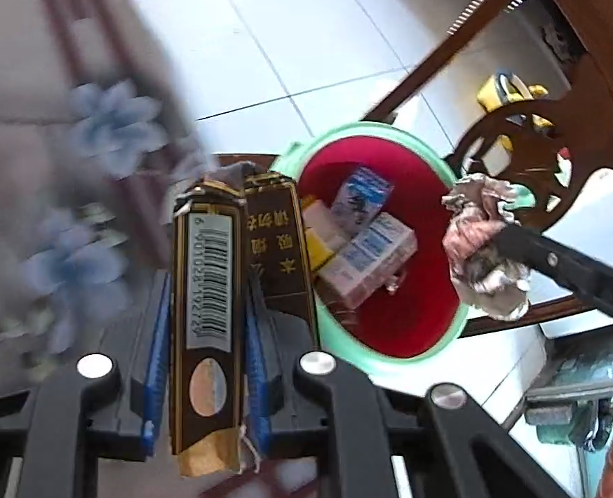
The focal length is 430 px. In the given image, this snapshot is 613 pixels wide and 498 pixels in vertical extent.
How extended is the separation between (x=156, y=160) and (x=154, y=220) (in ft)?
0.12

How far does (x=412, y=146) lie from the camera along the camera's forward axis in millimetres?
455

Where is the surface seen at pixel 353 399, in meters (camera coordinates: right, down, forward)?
(0.010, 0.029, 0.080)

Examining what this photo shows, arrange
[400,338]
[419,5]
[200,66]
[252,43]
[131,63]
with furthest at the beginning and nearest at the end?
[419,5] → [252,43] → [200,66] → [400,338] → [131,63]

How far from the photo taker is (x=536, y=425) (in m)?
1.43

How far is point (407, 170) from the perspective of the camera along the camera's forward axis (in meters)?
0.48

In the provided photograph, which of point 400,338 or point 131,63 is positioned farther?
point 400,338

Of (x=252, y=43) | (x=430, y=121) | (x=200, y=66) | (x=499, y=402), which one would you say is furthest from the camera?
(x=430, y=121)

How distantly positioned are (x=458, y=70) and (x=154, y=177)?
1.87m

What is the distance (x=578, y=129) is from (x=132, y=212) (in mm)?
482

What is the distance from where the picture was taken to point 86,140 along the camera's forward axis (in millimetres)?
220

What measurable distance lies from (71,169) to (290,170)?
0.21 meters

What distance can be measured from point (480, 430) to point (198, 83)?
1.23 metres

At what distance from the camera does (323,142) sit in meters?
0.40

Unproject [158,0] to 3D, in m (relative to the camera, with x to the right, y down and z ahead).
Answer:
(-0.447, -0.790, 1.151)

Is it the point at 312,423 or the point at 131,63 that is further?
the point at 131,63

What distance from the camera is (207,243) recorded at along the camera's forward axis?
3.99 inches

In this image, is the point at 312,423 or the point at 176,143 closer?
the point at 312,423

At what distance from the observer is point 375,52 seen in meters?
1.52

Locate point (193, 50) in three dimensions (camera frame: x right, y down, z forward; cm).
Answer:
(-32.5, -59.3, 115.9)

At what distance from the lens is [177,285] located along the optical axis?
101 mm

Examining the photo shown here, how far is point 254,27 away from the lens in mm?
1292

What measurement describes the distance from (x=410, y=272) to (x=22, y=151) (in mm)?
450
